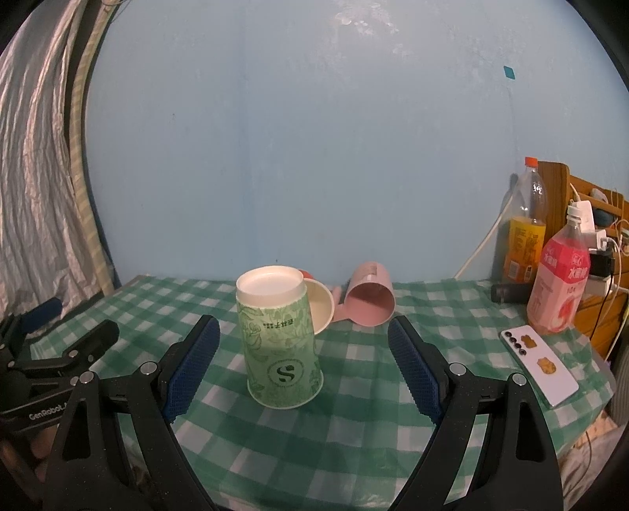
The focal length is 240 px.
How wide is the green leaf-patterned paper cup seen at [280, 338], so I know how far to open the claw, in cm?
6 cm

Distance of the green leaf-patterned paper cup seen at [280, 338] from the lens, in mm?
187 mm

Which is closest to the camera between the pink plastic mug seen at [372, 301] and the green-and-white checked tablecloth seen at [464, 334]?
the green-and-white checked tablecloth

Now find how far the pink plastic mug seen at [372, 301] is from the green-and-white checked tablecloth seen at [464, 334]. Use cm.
16 cm

